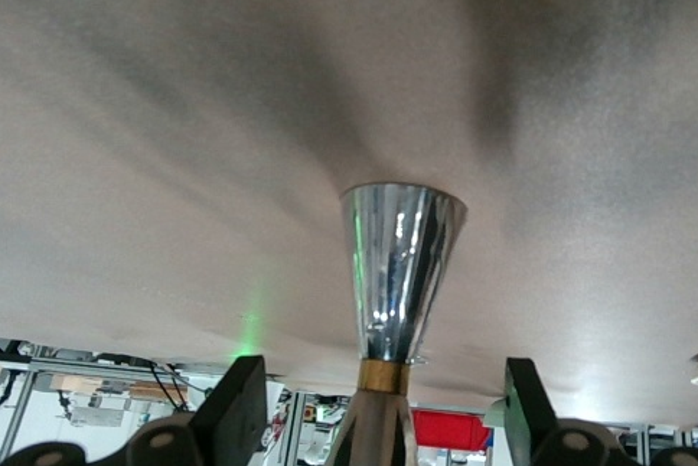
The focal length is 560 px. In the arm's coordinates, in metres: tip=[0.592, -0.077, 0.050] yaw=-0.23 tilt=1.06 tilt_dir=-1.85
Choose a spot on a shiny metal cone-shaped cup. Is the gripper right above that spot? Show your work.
Shiny metal cone-shaped cup: pixel (403, 227)
Spot straight below the gripper: (400, 219)
Offset right in the picture ≈ 0.003 m
Offset up in the picture ≈ 0.024 m
Picture right, in the arm's axes = (cos(yaw), sin(yaw)) = (cos(-0.23), sin(-0.23)) = (0.974, -0.228)
Picture up, in the arm's axes = (-sin(yaw), cos(yaw)) = (0.228, 0.974)
Move = offset right × picture right + offset up × picture up = 0.003 × (0.974, -0.228) + 0.024 × (0.228, 0.974) = (0.008, 0.023) m
Target = tip + move = (0.592, -0.077) + (0.008, 0.023) = (0.600, -0.054) m
Length of the move = √(0.008² + 0.023²) = 0.024 m
Lined up (within 0.02 m)? 0.024 ≥ 0.02, so no
